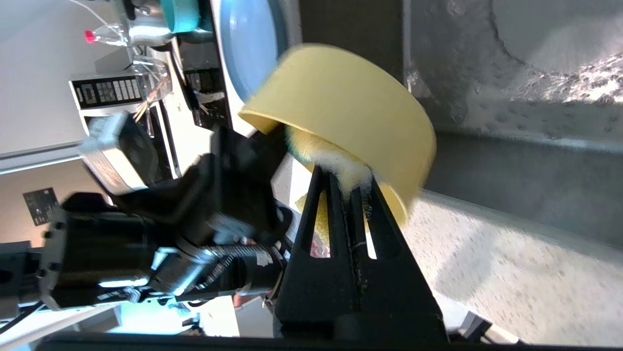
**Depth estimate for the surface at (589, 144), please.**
about 34.9 centimeters

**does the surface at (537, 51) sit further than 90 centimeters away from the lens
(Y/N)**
N

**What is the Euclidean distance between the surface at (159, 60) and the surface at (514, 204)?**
about 109.4 centimeters

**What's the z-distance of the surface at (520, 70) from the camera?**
about 39.3 centimeters

